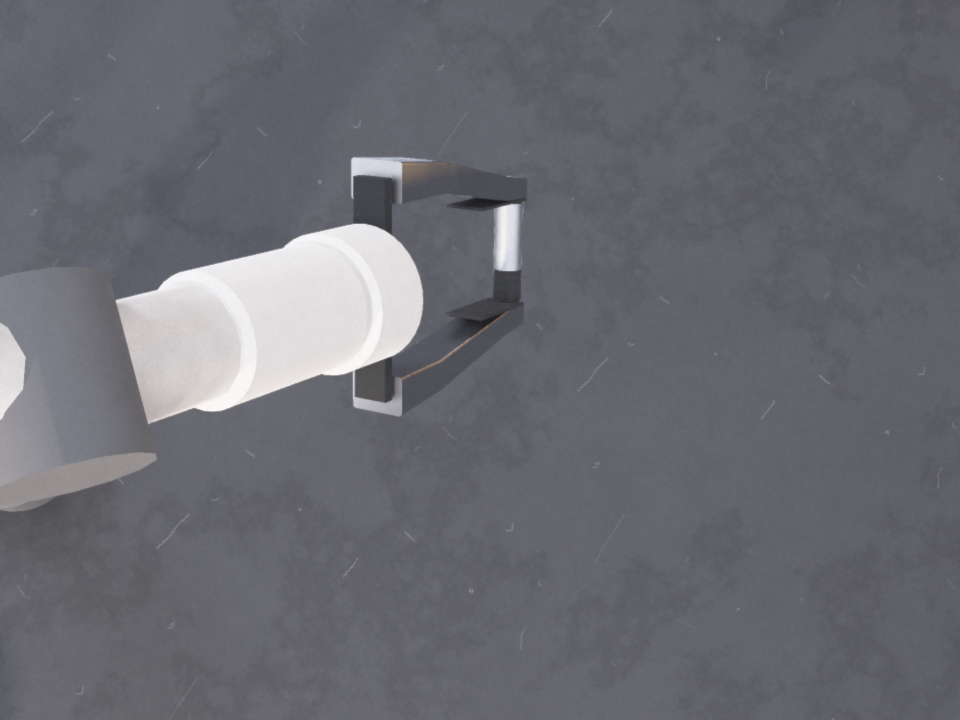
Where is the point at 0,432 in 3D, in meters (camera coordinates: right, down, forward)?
(-0.144, 0.022, 0.413)

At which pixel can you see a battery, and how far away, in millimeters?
(508, 253), 684 millimeters

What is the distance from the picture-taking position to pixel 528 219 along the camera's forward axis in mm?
835

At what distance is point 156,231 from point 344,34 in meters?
0.169

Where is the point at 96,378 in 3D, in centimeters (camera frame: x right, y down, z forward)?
(-11.8, 0.6, 42.3)

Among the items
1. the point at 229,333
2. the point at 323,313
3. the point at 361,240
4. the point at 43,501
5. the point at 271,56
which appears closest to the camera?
the point at 229,333

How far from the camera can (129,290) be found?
2.709ft

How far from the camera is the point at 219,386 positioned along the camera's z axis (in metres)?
0.488

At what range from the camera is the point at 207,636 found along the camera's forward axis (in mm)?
791

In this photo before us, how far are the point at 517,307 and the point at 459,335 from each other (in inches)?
1.83

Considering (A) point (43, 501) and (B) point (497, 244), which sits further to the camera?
(A) point (43, 501)

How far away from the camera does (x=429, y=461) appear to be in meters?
0.809

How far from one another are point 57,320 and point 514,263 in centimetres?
30.5

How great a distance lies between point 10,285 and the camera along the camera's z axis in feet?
1.375

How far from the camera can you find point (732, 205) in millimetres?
837

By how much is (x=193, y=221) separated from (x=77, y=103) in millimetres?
105

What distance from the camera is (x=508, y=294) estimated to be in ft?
2.262

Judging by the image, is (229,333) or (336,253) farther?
(336,253)
